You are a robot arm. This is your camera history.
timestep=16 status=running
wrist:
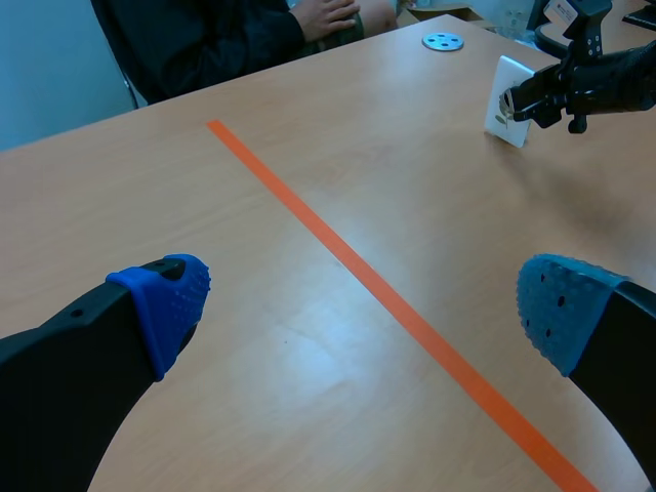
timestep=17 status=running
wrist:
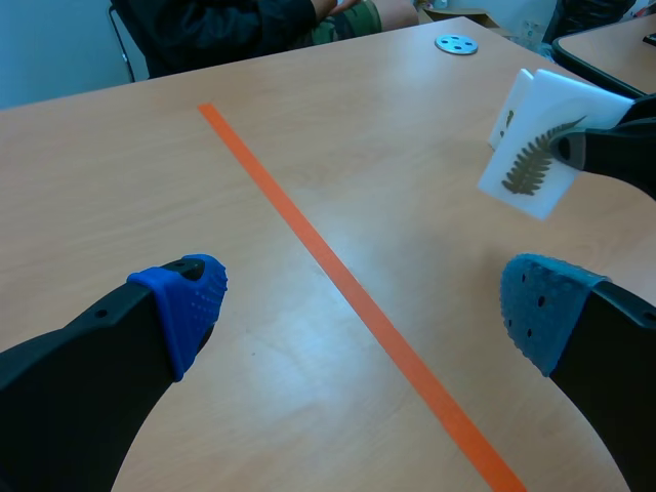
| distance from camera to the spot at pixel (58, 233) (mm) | 366 |
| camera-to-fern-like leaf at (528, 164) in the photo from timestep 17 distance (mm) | 310 |
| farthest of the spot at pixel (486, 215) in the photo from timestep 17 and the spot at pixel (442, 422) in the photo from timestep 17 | spot at pixel (486, 215) in the photo from timestep 17 |
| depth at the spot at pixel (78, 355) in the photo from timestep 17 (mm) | 69 |
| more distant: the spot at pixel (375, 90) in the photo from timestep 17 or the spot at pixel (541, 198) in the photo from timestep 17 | spot at pixel (375, 90) in the photo from timestep 17 |
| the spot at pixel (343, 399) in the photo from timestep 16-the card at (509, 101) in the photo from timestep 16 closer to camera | spot at pixel (343, 399) in the photo from timestep 16 |
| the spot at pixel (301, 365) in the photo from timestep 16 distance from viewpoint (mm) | 328 |
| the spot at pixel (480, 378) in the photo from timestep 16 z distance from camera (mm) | 320 |
